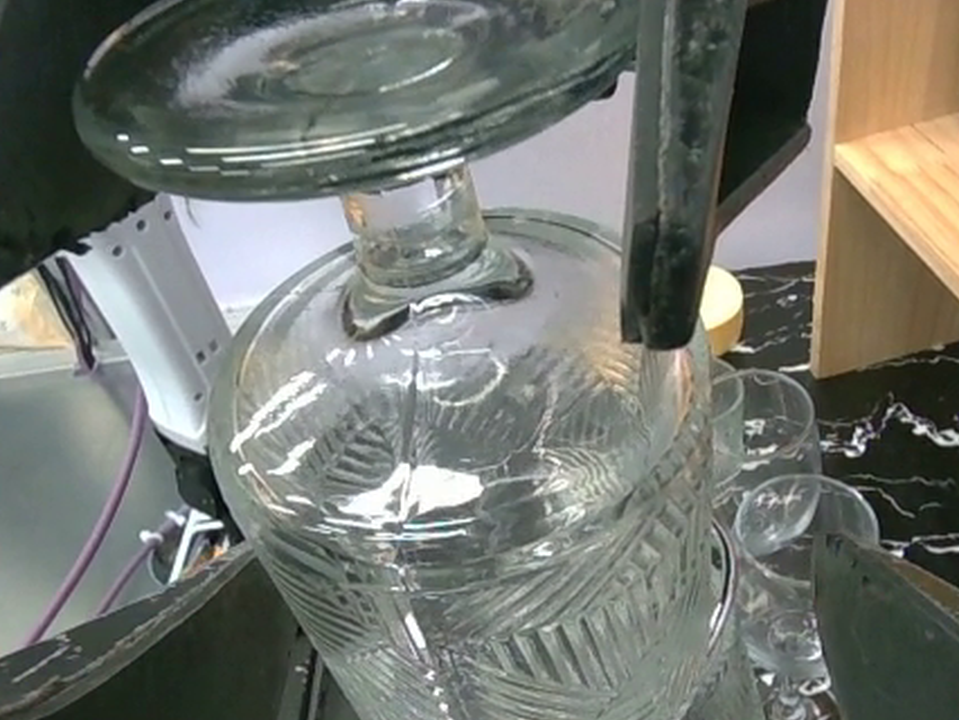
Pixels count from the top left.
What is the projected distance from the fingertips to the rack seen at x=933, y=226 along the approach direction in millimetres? 338
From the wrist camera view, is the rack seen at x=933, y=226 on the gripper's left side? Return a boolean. false
